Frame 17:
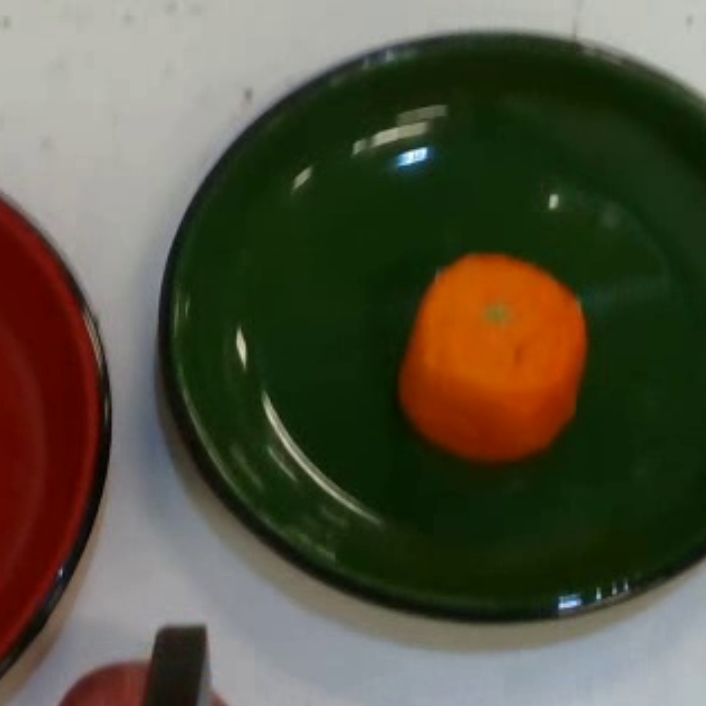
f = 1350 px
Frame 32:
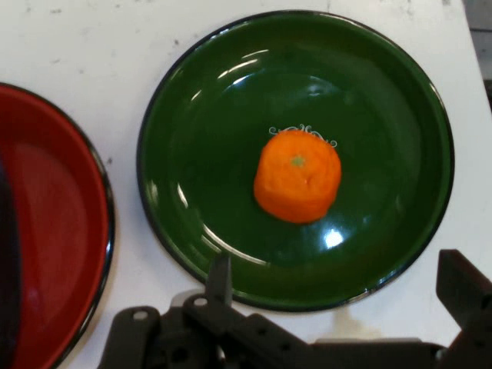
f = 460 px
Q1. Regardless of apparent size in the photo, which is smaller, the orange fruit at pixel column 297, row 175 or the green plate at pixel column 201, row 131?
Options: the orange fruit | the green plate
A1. the orange fruit

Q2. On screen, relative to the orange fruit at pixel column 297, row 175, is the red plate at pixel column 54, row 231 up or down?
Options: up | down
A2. down

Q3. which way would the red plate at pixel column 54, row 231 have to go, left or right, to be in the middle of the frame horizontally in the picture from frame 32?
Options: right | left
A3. right

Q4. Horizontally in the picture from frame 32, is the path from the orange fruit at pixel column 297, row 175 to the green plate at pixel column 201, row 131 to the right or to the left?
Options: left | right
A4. left

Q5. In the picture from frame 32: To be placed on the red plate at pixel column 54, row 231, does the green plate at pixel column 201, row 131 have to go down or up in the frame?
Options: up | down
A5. down

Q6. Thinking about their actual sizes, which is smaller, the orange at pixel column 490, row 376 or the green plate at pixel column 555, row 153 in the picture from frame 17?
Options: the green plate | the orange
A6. the orange

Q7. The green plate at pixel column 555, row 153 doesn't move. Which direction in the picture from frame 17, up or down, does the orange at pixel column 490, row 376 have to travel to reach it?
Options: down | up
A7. up

